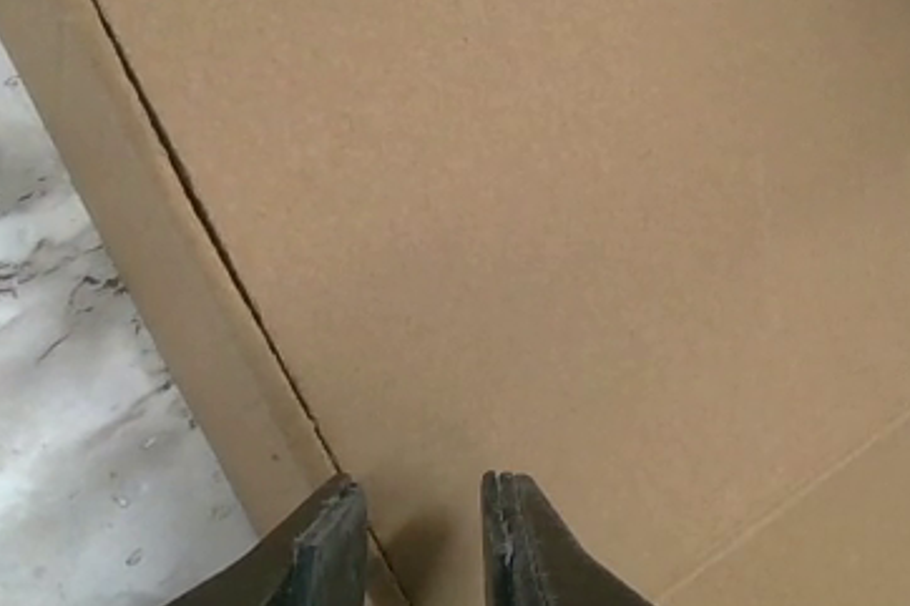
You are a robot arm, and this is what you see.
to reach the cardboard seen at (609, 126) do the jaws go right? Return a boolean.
true

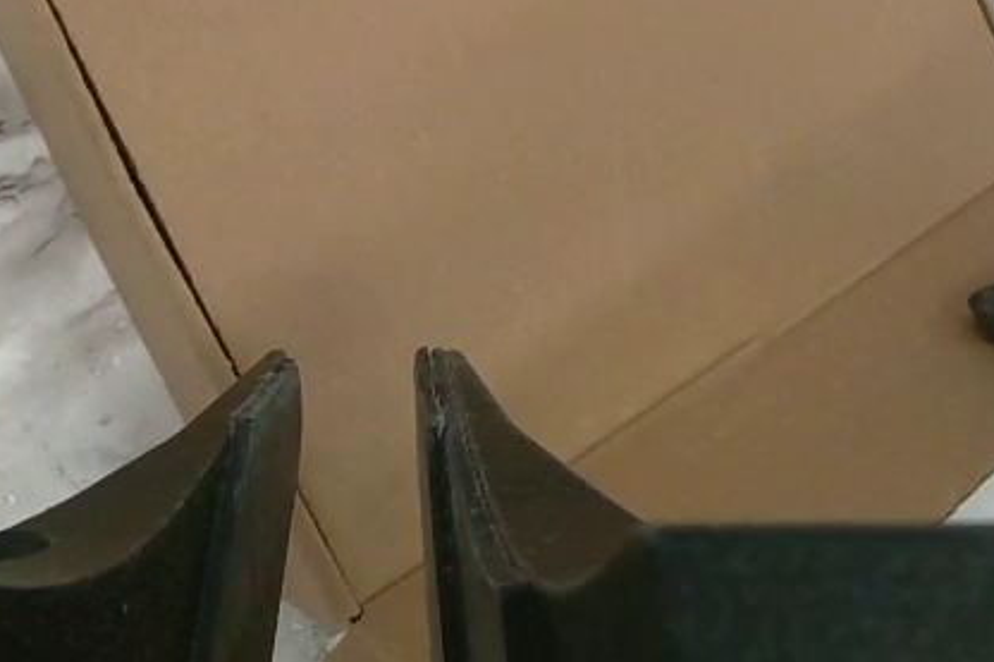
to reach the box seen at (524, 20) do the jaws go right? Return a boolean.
true

